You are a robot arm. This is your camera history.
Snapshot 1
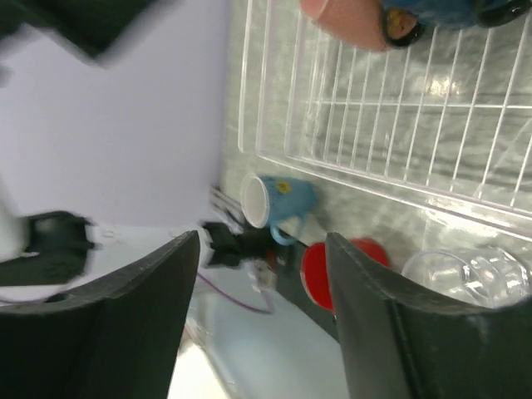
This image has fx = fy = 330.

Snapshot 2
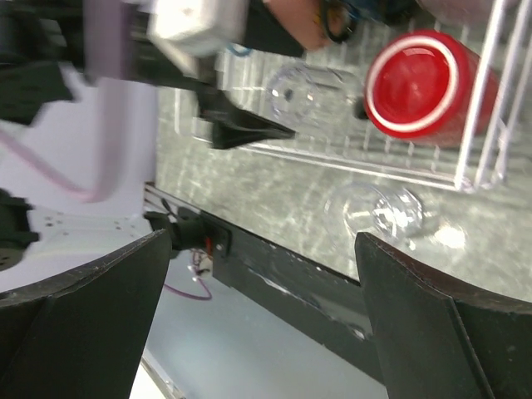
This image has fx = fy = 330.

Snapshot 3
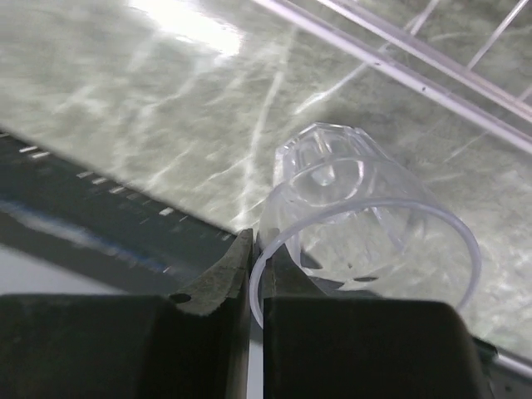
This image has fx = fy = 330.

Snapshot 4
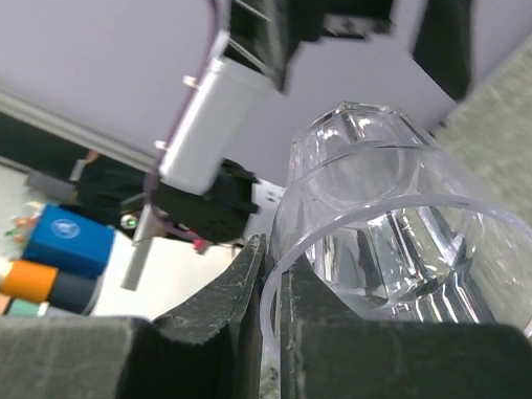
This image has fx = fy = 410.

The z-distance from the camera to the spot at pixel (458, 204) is 10 cm.
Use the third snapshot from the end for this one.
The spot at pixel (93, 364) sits 9 cm from the camera.
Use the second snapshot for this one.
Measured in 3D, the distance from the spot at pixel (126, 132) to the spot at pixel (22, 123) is 60 cm.
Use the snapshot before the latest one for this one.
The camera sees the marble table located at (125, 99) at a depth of 20 cm.
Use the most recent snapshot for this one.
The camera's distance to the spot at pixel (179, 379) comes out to 5 cm.
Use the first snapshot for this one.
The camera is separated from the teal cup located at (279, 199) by 50 cm.
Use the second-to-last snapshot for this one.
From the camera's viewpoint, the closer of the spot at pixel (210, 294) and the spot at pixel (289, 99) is the spot at pixel (210, 294).
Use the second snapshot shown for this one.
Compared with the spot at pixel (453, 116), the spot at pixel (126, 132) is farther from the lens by 59 cm.
